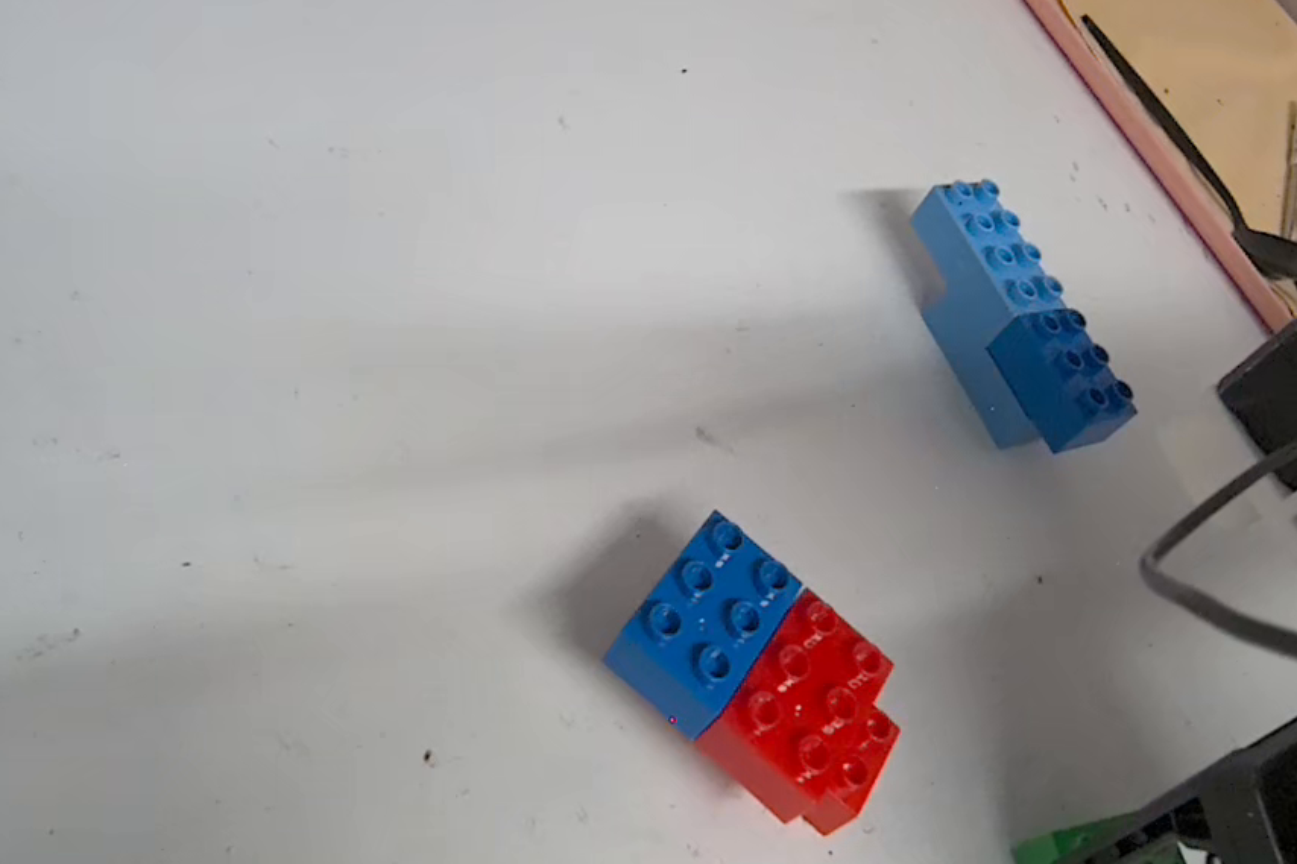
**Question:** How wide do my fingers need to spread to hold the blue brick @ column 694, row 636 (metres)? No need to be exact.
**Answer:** 0.03 metres

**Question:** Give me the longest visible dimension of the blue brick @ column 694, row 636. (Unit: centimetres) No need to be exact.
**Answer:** 5 centimetres

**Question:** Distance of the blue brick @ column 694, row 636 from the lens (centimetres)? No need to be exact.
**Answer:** 27 centimetres

